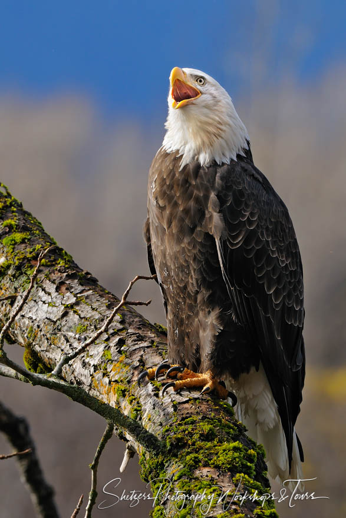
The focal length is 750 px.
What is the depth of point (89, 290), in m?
1.60
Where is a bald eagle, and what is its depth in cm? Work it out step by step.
Location: (226, 267)
Edges: (181, 70), (276, 476)
Size in the image = √((276 − 181)² + (476 − 70)²) = 417 px
Physical size ≈ 86.0 cm
Depth = focal length × physical size / size in the image = 750 × 86.0 / 417 = 154.7 cm
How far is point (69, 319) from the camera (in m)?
1.53
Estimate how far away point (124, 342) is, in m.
1.49
